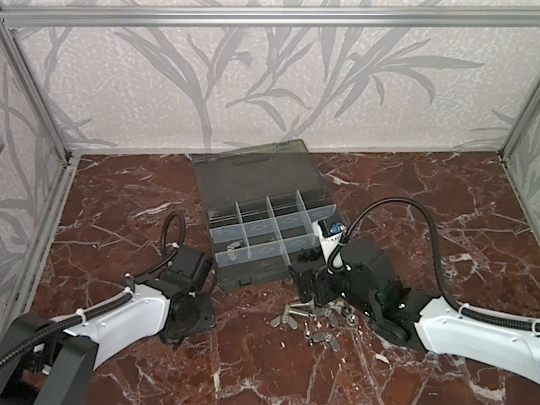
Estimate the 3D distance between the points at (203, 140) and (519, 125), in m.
0.823
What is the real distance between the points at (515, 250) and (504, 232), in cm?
5.0
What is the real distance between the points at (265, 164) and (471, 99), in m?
0.544
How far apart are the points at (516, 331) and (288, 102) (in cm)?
78.7
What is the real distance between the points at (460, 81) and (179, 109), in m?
0.693
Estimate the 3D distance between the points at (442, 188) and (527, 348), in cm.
72.9
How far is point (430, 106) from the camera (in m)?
1.188
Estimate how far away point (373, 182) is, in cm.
118.0
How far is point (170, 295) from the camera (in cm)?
65.3
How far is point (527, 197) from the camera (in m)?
1.211
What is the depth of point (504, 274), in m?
1.011
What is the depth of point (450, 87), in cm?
114.1
